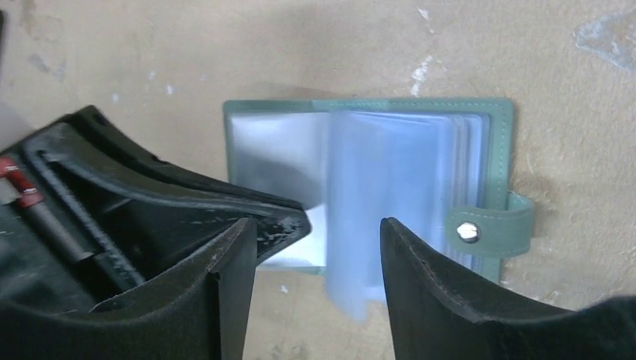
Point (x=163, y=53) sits 0.297 m from the camera.
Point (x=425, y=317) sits 0.084 m from the camera.
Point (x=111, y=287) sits 0.174 m from the camera.
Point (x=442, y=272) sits 0.093 m from the camera.
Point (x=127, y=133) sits 0.342 m from the camera.
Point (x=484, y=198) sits 0.191 m from the camera.
